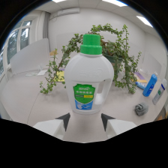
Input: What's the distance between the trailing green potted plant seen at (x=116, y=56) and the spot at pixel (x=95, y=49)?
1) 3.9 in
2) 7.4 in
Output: 2
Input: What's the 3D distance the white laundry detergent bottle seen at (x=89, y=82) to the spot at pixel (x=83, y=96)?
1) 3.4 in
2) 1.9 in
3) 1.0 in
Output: 2
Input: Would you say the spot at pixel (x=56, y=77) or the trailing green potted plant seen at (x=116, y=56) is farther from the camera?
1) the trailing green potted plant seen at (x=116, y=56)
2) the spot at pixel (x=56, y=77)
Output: 2
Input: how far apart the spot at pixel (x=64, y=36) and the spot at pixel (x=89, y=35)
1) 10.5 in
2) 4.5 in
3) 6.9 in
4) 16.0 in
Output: 4
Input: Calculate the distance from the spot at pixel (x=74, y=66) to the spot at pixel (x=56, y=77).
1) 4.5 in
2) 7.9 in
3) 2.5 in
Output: 2
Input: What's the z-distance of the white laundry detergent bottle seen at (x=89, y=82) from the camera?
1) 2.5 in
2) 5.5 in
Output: 2
